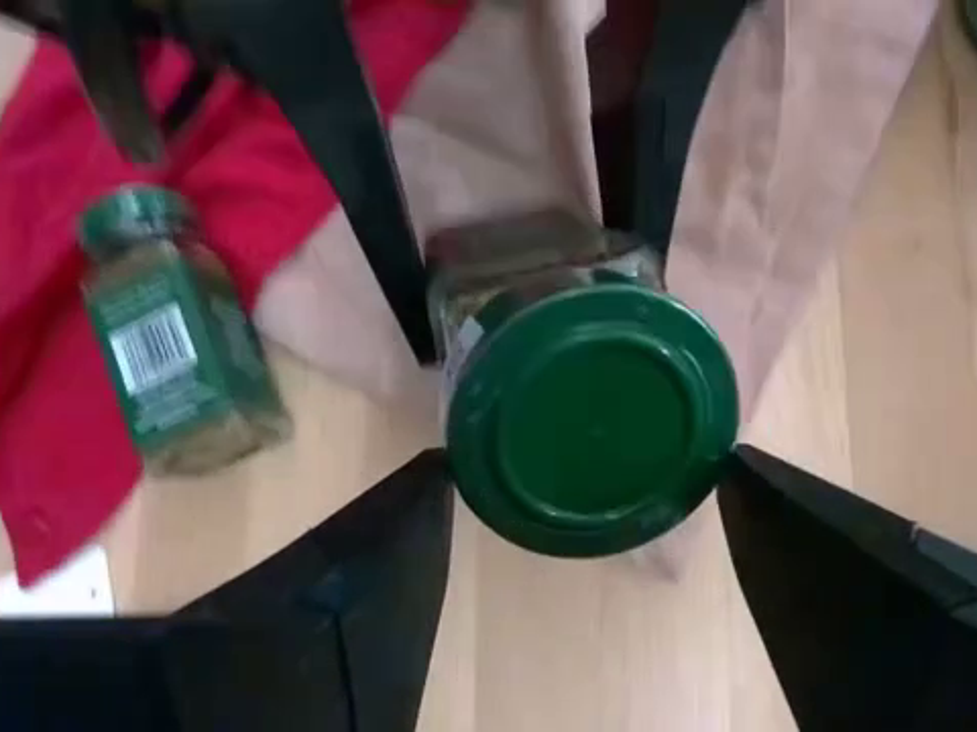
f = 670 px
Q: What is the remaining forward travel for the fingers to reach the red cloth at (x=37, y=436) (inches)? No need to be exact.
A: I'd say 6 inches.
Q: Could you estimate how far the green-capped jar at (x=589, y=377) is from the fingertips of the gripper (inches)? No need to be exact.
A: Looks like 1 inch.
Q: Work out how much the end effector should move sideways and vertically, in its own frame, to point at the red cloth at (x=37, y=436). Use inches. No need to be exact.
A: Shift 8 inches left and 3 inches down.
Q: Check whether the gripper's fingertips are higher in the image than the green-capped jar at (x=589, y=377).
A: No.
